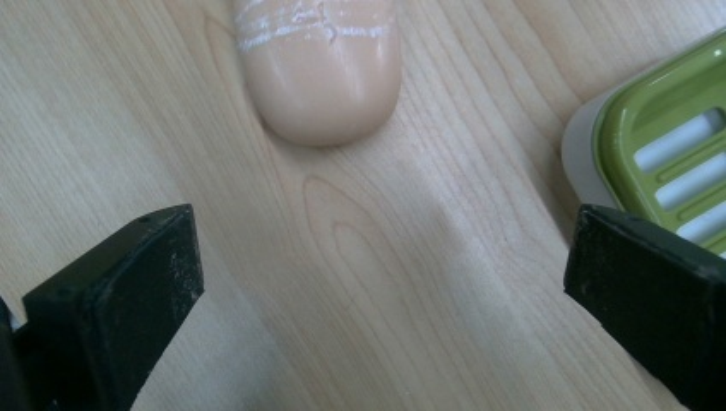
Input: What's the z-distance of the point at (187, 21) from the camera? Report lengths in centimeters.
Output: Roughly 14.8 centimeters from the viewpoint.
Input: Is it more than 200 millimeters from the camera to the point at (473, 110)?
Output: no
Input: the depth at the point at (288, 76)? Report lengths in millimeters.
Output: Estimated at 125 millimeters.
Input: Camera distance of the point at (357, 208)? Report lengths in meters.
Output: About 0.150 meters.
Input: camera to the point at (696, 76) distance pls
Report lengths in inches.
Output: Looks like 4.7 inches.
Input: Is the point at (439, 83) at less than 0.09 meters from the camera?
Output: no
